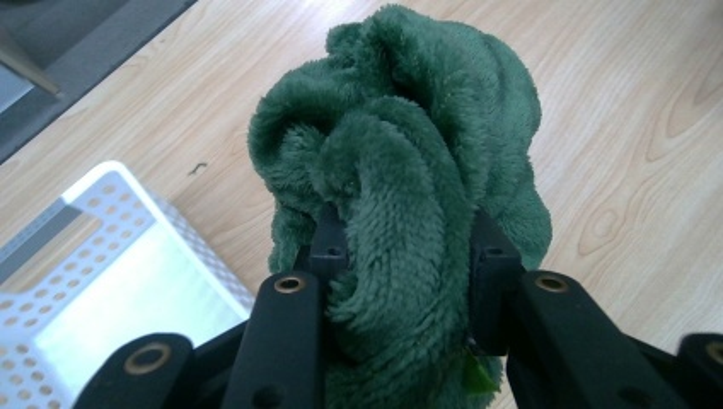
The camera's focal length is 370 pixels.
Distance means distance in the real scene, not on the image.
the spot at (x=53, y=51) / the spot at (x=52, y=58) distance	2.9 cm
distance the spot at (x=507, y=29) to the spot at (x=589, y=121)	11.6 cm
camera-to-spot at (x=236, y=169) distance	33.7 cm
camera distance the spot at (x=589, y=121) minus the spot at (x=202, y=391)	24.3 cm
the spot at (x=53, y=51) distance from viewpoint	126.2 cm
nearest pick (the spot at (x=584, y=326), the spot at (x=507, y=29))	the spot at (x=584, y=326)
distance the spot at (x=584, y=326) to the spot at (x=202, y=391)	6.5 cm
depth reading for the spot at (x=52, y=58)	125.2 cm
